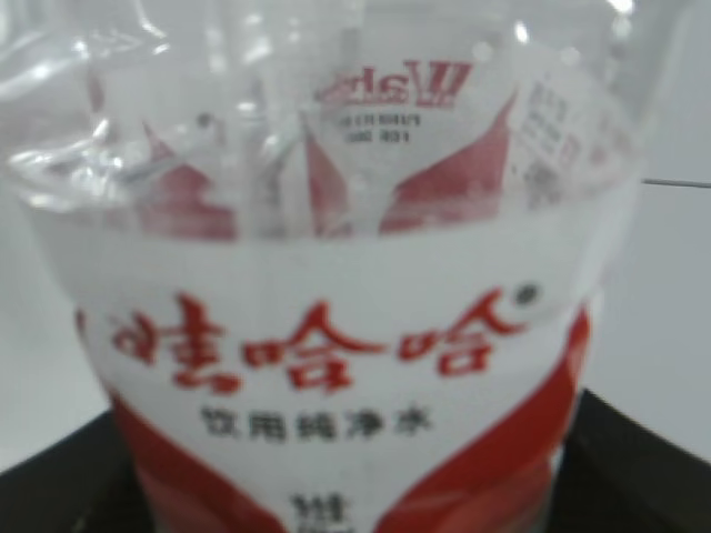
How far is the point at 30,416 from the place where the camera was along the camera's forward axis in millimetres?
288

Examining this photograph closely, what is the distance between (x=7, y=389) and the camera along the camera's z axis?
278mm

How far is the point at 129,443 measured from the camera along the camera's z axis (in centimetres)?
7.6

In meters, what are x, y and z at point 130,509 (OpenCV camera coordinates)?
(-0.029, 0.034, 0.070)

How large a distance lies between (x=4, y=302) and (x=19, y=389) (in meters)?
0.045

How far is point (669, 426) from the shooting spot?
0.836 ft

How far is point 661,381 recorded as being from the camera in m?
0.264

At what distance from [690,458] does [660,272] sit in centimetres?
24.2

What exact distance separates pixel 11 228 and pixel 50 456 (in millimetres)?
259

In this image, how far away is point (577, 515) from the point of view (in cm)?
7.0

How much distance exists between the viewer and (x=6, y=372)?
0.279m

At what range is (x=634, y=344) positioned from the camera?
271 mm

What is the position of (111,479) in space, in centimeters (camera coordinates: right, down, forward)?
(-3.0, 2.8, 6.7)

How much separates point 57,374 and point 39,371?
1.1 cm

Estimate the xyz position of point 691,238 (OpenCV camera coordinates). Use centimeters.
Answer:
(17.4, -0.4, 28.7)

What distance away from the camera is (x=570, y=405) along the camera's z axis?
0.082 metres

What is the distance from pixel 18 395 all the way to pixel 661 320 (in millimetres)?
329
